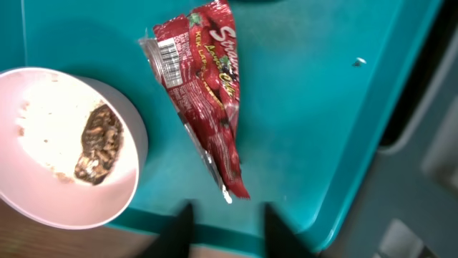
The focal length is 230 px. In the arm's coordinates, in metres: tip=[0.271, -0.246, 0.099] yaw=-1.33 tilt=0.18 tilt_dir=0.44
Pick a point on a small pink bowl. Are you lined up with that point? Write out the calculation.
Small pink bowl: pixel (70, 206)
Spot straight below the gripper: (232, 149)
Gap right in the image ≈ -0.134 m
Gap up in the image ≈ -0.058 m
Image right, in the arm's axes = (cos(yaw), sin(yaw)) = (cos(-1.33), sin(-1.33)) = (0.238, -0.971)
Image up, in the arm's axes = (-sin(yaw), cos(yaw)) = (0.971, 0.238)
Move = gap right * image right + gap up * image up = -0.134 * (0.238, -0.971) + (-0.058) * (0.971, 0.238) = (-0.088, 0.116) m
Target = tip + move = (0.271, -0.246) + (-0.088, 0.116) = (0.183, -0.130) m
Length of the move = sqrt((-0.088)^2 + 0.116^2) = 0.146 m
Lined up (within 0.02 m)? 0.146 >= 0.02, so no
